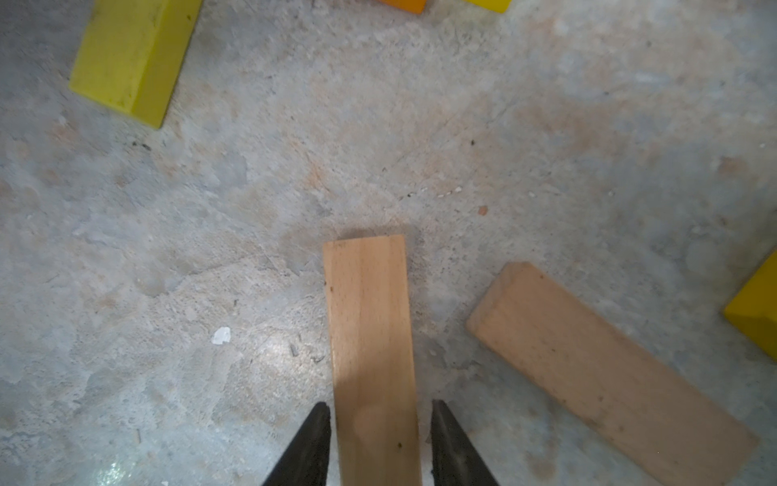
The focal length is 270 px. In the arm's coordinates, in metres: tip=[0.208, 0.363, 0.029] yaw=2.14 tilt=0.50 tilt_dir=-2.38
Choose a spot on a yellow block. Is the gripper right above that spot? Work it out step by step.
Yellow block: pixel (139, 33)
Spot straight below the gripper: (378, 413)
Error right in the picture ≈ -0.093 m
Error up in the picture ≈ 0.129 m
Picture right, in the arm's axes = (cos(yaw), sin(yaw)) = (cos(2.14), sin(2.14)) = (-0.539, 0.842)
Picture up, in the arm's axes = (-sin(yaw), cos(yaw)) = (-0.842, -0.539)
Move = error right × picture right + error up × picture up = -0.093 × (-0.539, 0.842) + 0.129 × (-0.842, -0.539) = (-0.058, -0.148) m
New position = tip + move = (0.208, 0.363) + (-0.058, -0.148) = (0.150, 0.215) m
Length of the move = √((-0.058)² + (-0.148)²) = 0.159 m
Lined up (within 0.02 m)? 0.159 ≥ 0.02, so no
